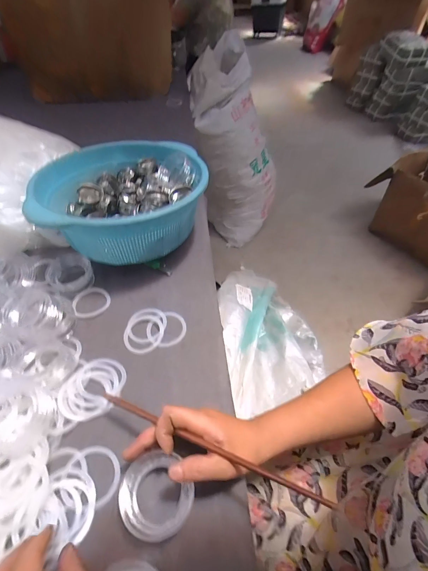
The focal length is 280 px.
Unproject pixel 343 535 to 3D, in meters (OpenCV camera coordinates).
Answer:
(0.152, 0.292, 0.331)

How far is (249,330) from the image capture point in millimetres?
806

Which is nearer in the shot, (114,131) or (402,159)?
(114,131)

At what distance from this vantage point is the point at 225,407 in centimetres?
35.3

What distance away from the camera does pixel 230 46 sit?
119.5 cm

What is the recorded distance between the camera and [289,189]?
1683 mm

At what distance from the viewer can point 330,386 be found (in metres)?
0.33

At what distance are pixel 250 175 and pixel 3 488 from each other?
4.499 ft

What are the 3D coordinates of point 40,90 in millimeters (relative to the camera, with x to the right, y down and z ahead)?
(-621, -700, 1016)

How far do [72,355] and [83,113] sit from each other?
3.292 feet

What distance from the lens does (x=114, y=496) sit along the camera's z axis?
29.7 cm

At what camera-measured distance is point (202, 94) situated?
1.13m

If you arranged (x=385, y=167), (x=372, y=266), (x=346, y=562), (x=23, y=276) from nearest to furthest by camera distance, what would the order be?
(x=346, y=562), (x=23, y=276), (x=372, y=266), (x=385, y=167)

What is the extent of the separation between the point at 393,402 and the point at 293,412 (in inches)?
4.13

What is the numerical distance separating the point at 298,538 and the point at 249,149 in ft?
4.39

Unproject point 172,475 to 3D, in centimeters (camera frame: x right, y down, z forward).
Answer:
(-3.7, 16.6, 24.9)

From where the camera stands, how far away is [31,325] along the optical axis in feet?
1.24

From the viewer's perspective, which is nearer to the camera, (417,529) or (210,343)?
(417,529)

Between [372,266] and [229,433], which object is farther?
[372,266]

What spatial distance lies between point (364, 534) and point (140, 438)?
10.77 inches

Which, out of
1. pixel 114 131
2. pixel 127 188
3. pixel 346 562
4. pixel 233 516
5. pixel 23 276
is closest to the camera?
pixel 233 516

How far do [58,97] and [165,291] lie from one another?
97.4cm

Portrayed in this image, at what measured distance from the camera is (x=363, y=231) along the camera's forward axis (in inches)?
69.46
